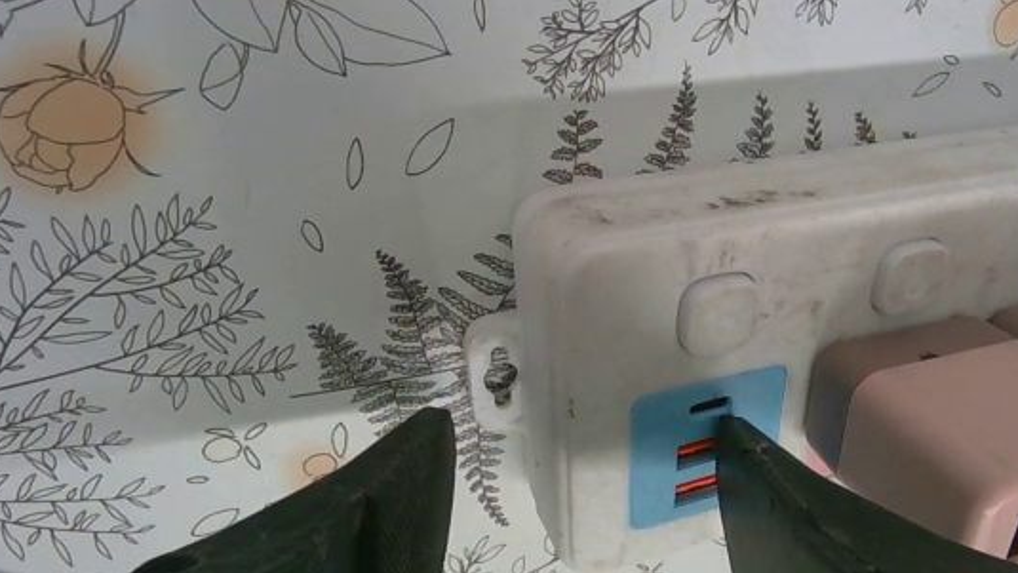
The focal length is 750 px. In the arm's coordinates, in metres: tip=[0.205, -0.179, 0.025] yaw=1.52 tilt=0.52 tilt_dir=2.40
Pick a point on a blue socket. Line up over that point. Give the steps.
Blue socket: pixel (668, 467)
Spot straight below the gripper: (581, 426)
Error right in the picture ≈ 0.014 m
Error up in the picture ≈ -0.006 m
Picture right, in the arm's axes = (cos(yaw), sin(yaw)) = (cos(1.52), sin(1.52)) = (0.051, 0.999)
Picture up, in the arm's axes = (-sin(yaw), cos(yaw)) = (-0.999, 0.051)
Move = error right × picture right + error up × picture up = 0.014 × (0.051, 0.999) + (-0.006) × (-0.999, 0.051) = (0.007, 0.014) m
New position = tip + move = (0.205, -0.179) + (0.007, 0.014) = (0.212, -0.165) m
Distance to move = √(0.007² + 0.014²) = 0.016 m
Lined up before moving (within 0.02 m)? 0.016 < 0.02, so yes
